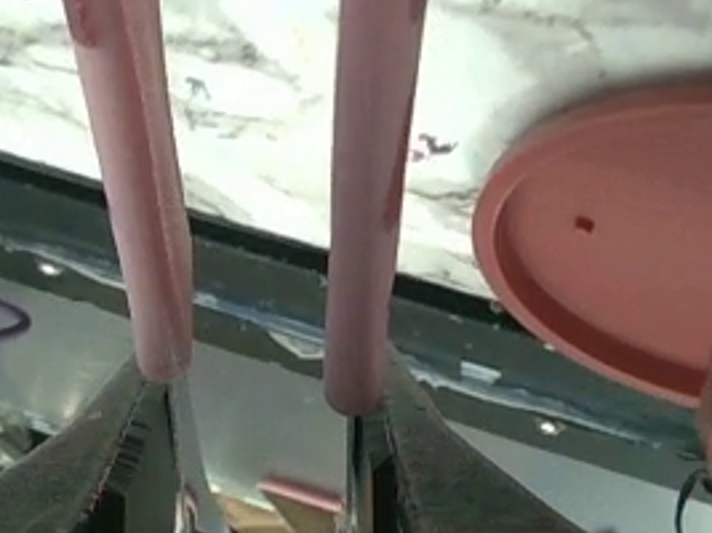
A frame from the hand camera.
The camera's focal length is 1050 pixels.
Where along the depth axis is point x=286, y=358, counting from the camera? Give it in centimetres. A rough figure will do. 51 cm.
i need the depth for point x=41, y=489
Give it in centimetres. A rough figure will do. 9 cm.
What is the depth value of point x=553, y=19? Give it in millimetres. 225 mm.
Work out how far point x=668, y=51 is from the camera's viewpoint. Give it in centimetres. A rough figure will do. 22 cm.
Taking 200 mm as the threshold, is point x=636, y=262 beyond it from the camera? Yep.
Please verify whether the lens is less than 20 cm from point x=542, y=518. Yep.
